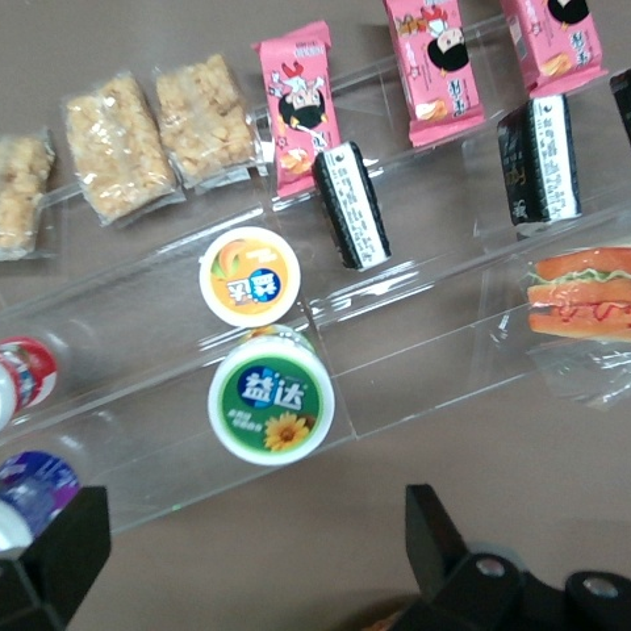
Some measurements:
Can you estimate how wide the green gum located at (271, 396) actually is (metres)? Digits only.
0.06
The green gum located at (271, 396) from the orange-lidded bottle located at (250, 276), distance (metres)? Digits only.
0.08
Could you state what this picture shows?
The picture shows packaged snacks and small containers arranged on a transparent tiered display, with parts of a black gripper in the foreground.
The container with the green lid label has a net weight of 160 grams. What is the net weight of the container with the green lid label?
160 grams
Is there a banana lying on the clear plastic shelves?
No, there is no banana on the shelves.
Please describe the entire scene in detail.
A clear, stepped plastic display holds a variety of packaged snacks, including pale crunchy-looking blocks in transparent wrappers, pink packets, dark wrapped items and round-lidded containers. A sandwich-like item with a sausage rests in clear packaging on the right. Black gripper parts are visible along the bottom edge, above a plain greyish-brown surface.
